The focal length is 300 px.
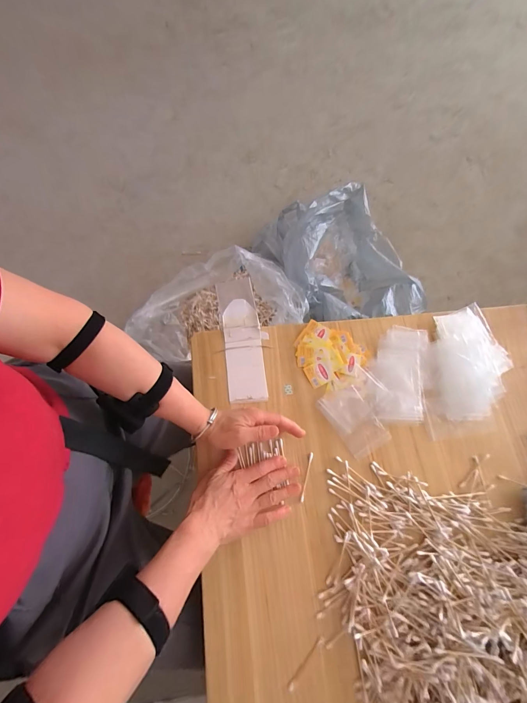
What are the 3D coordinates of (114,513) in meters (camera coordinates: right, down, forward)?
(-0.206, 0.216, 0.409)

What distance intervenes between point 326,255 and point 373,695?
3.511 feet

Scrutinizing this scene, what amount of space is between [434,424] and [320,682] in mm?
367

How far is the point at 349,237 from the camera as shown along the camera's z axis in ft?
3.71

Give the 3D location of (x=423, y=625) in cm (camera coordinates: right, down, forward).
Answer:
(19.5, 33.5, 40.7)

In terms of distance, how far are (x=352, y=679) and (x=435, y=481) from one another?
0.872ft

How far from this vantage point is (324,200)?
99.9 cm

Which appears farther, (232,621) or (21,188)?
(21,188)

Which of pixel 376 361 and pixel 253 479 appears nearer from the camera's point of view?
pixel 253 479

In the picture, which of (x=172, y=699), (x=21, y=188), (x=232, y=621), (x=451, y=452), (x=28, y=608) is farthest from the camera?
(x=21, y=188)

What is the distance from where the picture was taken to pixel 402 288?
93.7 centimetres

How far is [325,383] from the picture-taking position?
1.649 ft

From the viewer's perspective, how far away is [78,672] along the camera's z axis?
0.25m

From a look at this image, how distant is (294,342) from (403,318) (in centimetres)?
20.0

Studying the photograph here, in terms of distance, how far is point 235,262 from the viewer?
95.4cm

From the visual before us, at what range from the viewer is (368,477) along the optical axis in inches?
18.61

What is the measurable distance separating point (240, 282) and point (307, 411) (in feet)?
1.99

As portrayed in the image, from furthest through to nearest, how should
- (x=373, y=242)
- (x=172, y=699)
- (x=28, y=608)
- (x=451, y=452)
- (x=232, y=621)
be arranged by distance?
(x=373, y=242)
(x=172, y=699)
(x=451, y=452)
(x=232, y=621)
(x=28, y=608)

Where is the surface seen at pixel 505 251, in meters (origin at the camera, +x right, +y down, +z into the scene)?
(0.949, -0.409, 1.244)

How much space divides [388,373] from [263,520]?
0.29 meters

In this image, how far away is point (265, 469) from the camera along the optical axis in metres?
0.45

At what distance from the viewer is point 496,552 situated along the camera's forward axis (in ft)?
1.48
